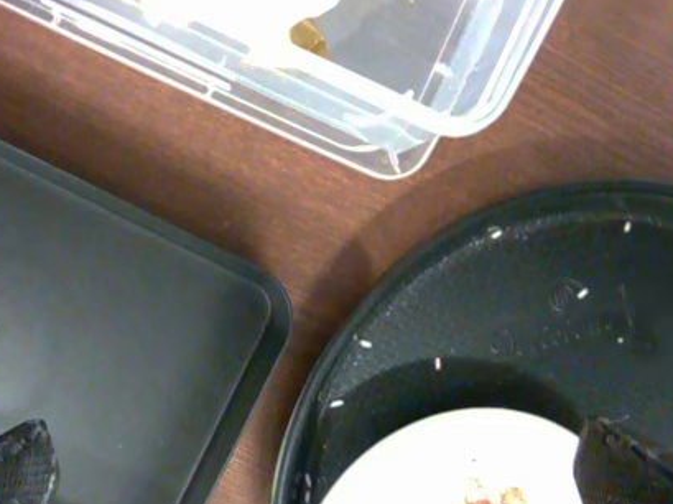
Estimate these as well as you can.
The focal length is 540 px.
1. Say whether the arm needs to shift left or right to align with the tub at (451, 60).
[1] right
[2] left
[1] right
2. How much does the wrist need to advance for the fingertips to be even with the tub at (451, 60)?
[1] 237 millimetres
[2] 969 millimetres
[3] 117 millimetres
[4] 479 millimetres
[1] 237 millimetres
